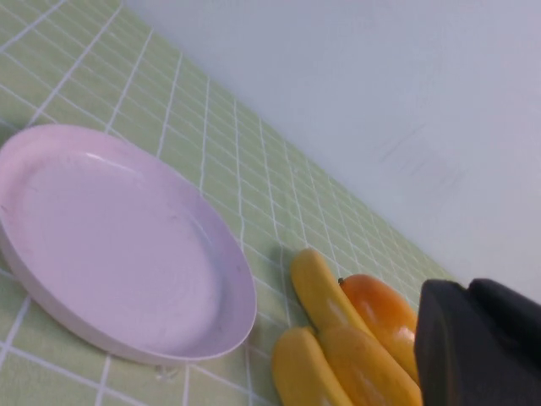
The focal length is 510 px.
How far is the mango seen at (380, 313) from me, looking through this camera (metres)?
About 0.432 m.
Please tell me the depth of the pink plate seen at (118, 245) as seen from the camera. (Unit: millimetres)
About 315 mm.
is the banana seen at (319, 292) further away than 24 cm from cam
Yes.
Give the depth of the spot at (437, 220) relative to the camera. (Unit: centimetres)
About 86.2 cm.
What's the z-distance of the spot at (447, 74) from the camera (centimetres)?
About 71.3 cm.
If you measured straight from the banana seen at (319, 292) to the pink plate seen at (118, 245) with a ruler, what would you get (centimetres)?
About 16.9 cm.
